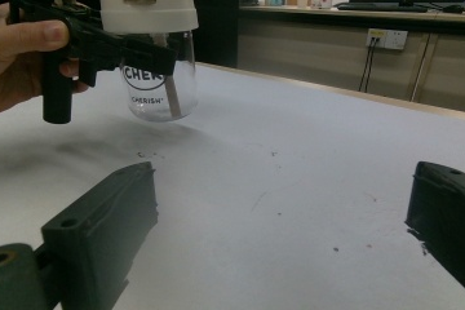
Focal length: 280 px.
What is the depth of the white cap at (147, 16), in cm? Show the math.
Actual size: about 7.7 cm
Edges: (101, 16), (195, 16)
Size in pixels = 195 - 101 = 94 px
Distance from the camera = focal length * actual size / size in pixels = 280 * 7.7 / 94 = 22.9 cm
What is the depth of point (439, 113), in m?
0.404
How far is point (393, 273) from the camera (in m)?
0.163
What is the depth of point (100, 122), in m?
0.346
